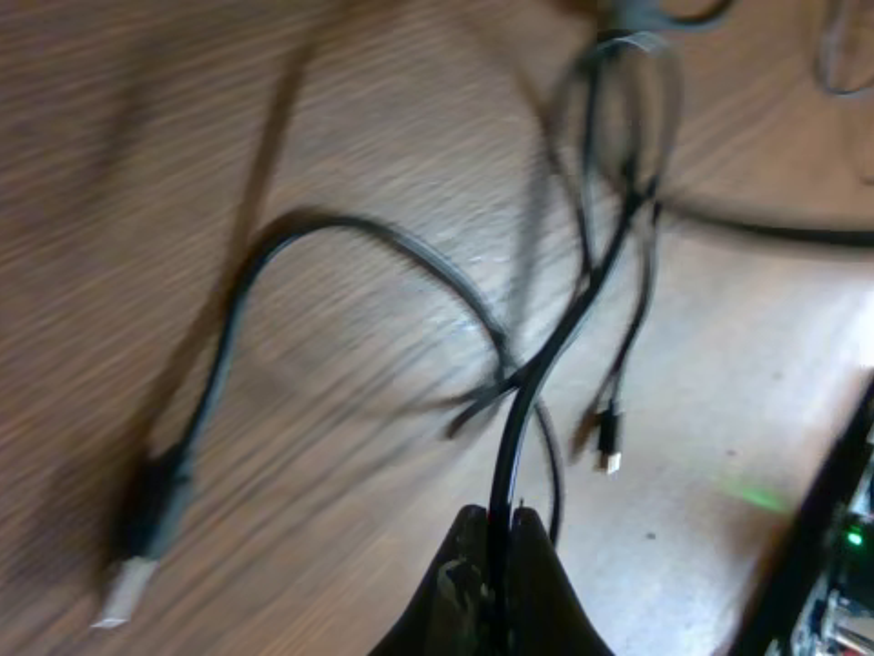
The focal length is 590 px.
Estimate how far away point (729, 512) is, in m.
0.354
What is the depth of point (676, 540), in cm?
30.8
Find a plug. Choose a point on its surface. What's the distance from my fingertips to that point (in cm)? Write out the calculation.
Where the fingertips would meet: at (505, 538), depth: about 9.5 cm
Plug: at (142, 534), depth: about 12.1 cm
Ahead = object depth - fingertip depth = 12.1 - 9.5 = 2.6 cm
Right of the fingertips: about -7.5 cm
Down from the fingertips: about 0.9 cm
Total distance = sqrt(ahead^2 + right^2 + down^2) = sqrt(2.6^2 + (-7.5)^2 + 0.9^2) = 8.0 cm
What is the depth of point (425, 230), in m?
0.163
